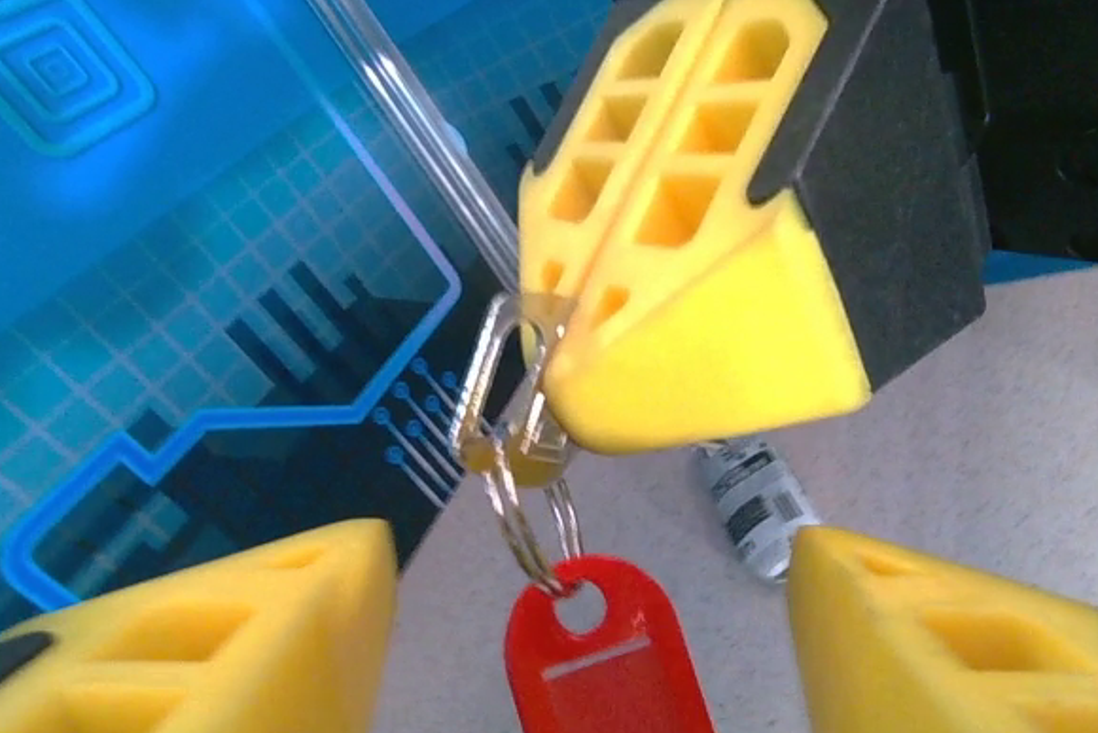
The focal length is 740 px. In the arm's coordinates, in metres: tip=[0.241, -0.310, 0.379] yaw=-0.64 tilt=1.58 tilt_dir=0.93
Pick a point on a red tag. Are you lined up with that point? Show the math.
Red tag: pixel (606, 665)
Spot straight below the gripper: (587, 565)
Offset right in the picture ≈ -0.006 m, after correcting for the viewing angle (in raw pixels, the point is right of the landing spot)
Offset up in the picture ≈ 0.000 m
Picture right, in the arm's axes = (cos(yaw), sin(yaw)) = (cos(-0.64), sin(-0.64)) = (0.802, -0.597)
Picture up, in the arm's axes = (-sin(yaw), cos(yaw)) = (0.597, 0.802)
Move = offset right × picture right + offset up × picture up = -0.006 × (0.802, -0.597) + 0.000 × (0.597, 0.802) = (-0.005, 0.004) m
New position = tip + move = (0.241, -0.310) + (-0.005, 0.004) = (0.236, -0.306) m
Distance to move = √((-0.005)² + 0.004²) = 0.006 m
Lined up (within 0.02 m)? 0.006 < 0.02, so yes
